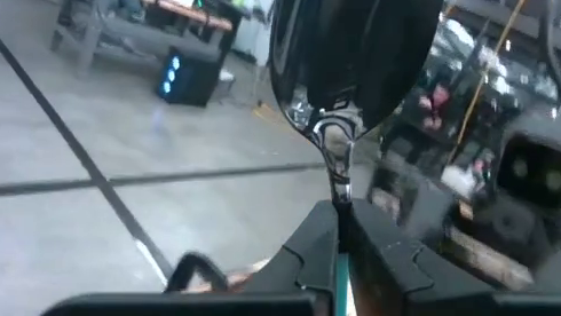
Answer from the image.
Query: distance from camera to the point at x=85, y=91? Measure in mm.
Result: 3063 mm.
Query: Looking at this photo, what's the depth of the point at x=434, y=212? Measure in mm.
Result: 207 mm.
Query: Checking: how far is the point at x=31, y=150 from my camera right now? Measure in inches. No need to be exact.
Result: 85 in.
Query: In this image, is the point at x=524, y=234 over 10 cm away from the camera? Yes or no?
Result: Yes.
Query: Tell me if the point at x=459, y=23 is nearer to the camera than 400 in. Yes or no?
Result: Yes.
